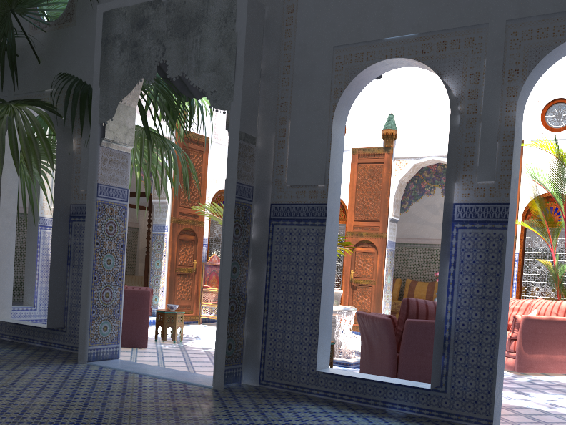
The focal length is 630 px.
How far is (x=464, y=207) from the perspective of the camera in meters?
3.17

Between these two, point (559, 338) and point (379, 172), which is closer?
point (559, 338)

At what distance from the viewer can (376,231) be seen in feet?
27.4

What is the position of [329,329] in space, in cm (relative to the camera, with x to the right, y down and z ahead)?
(26, 66, 347)

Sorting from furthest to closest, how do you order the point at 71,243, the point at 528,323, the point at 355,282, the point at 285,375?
the point at 355,282
the point at 528,323
the point at 71,243
the point at 285,375

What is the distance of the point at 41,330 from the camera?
485 centimetres

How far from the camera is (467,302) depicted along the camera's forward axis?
310cm

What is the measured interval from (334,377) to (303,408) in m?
0.34

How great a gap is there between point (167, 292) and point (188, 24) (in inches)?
184

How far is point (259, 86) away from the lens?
12.9 feet

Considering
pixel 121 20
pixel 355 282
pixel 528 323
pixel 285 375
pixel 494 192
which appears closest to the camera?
pixel 494 192

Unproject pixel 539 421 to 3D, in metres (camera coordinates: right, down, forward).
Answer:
(1.55, 1.25, 3.62)

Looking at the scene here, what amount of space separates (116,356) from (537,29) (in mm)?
3282

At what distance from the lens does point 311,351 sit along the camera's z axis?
11.6ft

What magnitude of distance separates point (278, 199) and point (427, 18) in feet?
4.15

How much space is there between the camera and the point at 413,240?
34.7 feet

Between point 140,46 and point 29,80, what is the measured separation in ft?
5.07

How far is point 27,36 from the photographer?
16.4 feet

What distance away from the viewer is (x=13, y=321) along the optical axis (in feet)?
16.0

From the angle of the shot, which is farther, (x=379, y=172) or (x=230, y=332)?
(x=379, y=172)

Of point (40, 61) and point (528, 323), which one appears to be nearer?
point (40, 61)

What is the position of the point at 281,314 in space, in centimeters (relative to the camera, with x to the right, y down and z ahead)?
(-1, 60, 368)

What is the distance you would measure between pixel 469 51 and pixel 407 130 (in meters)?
5.17
